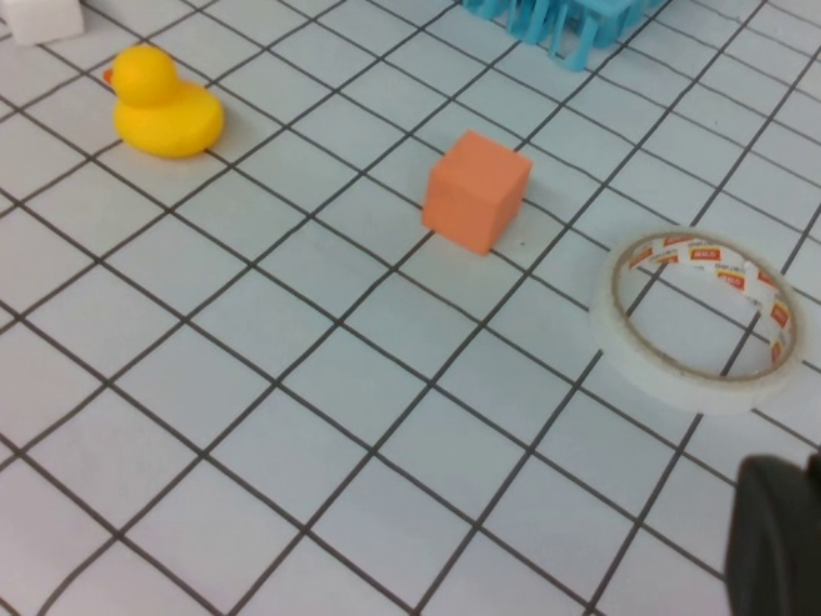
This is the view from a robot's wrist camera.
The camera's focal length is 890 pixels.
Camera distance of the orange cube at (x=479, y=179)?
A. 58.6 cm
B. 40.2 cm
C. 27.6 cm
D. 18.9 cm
B.
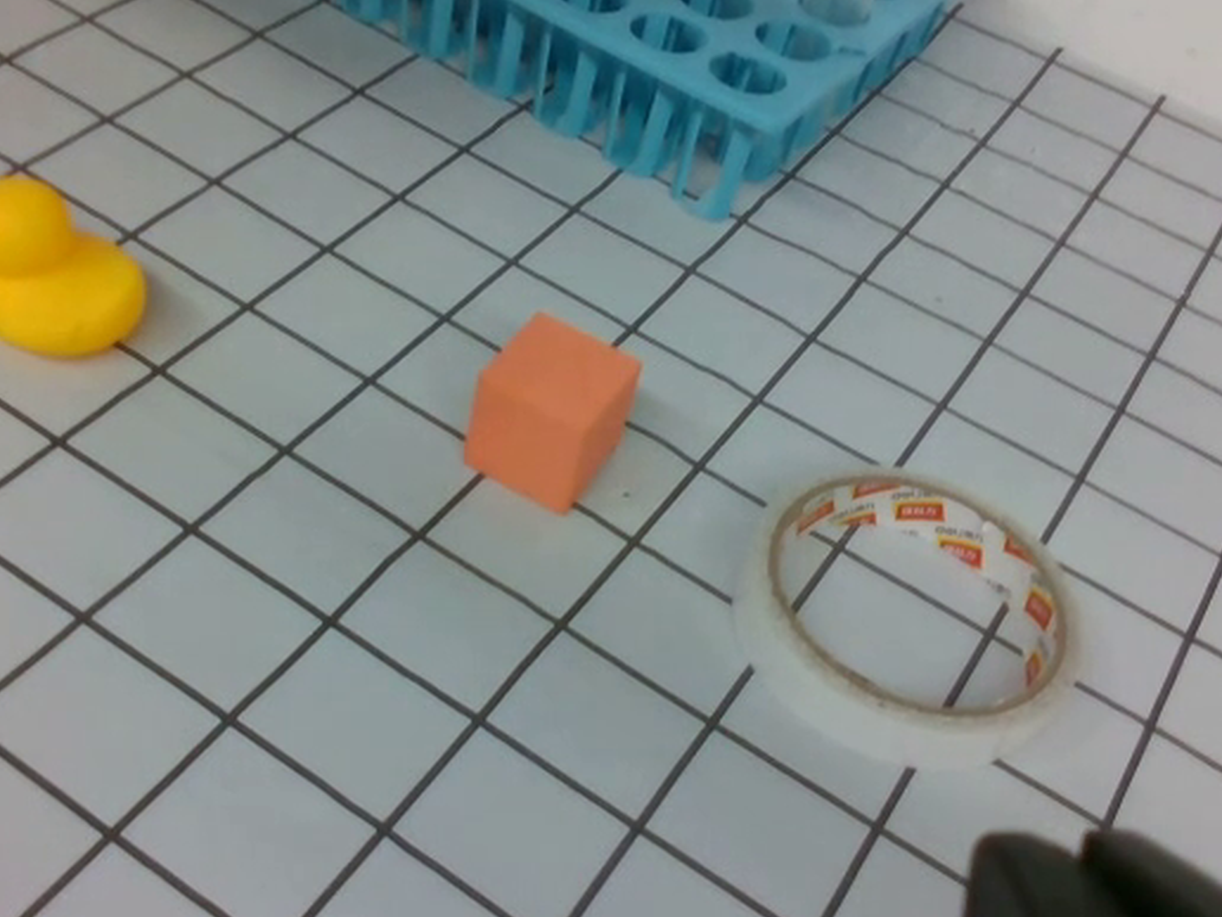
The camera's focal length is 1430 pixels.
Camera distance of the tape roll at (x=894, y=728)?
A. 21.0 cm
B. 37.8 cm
B.
